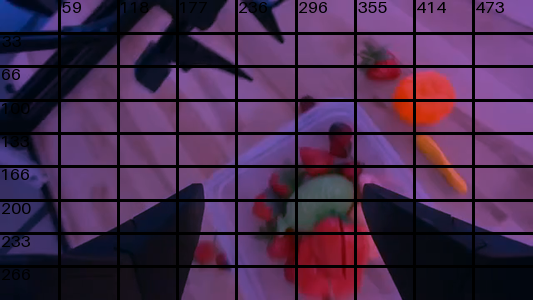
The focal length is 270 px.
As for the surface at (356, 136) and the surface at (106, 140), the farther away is the surface at (106, 140).
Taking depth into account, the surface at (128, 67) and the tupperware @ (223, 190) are 26.3 cm apart.
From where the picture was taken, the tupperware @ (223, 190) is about 32.7 cm away.
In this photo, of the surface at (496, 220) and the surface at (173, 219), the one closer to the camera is the surface at (173, 219).
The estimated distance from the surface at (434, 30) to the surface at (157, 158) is 36.5 cm.
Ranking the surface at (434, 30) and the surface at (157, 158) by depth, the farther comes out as the surface at (157, 158).
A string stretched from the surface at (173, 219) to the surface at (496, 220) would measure 28.5 cm.
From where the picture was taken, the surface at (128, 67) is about 42.5 cm away.
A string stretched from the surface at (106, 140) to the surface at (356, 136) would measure 35.7 cm.
